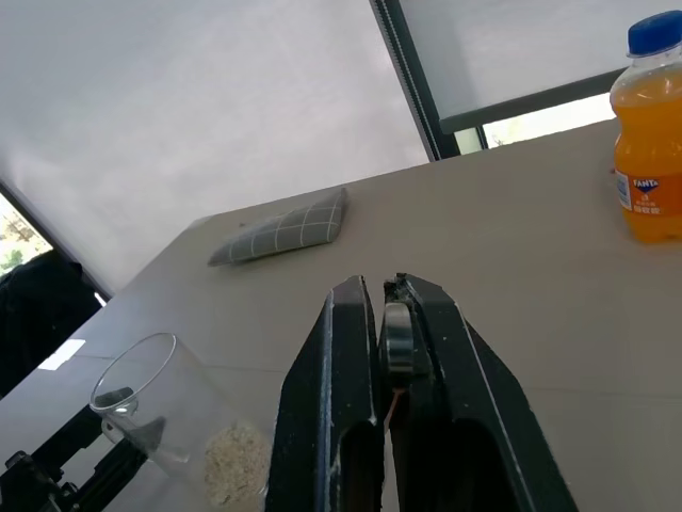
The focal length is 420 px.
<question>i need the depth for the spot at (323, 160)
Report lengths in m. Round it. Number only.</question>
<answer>0.95</answer>
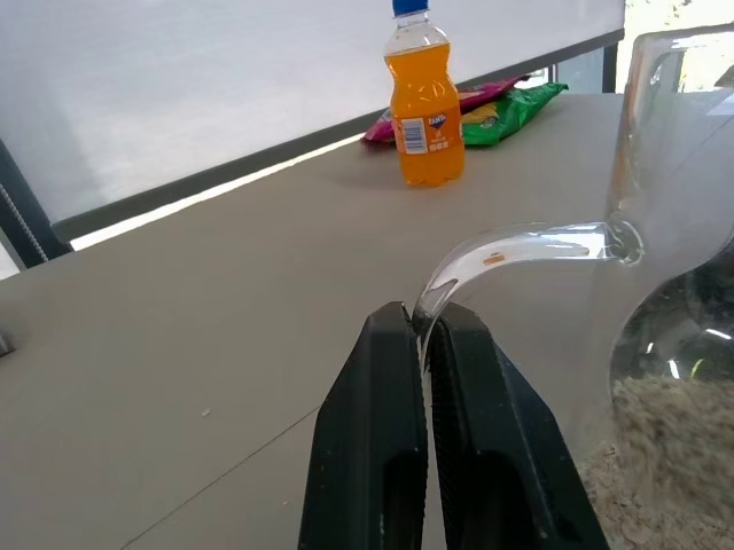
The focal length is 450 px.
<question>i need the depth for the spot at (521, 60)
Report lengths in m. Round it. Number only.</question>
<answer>1.05</answer>
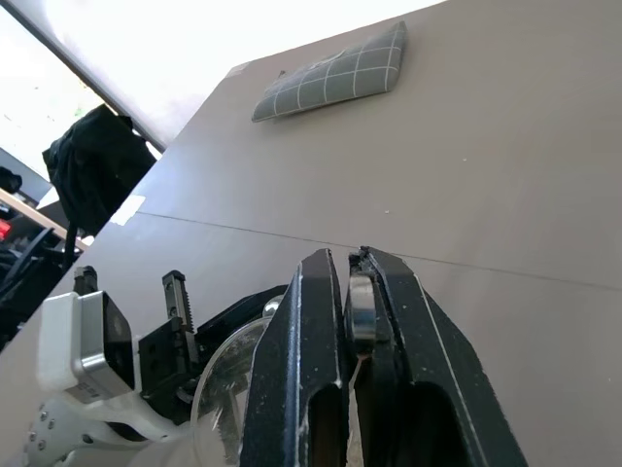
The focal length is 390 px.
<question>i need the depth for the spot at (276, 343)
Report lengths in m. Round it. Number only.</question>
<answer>0.06</answer>
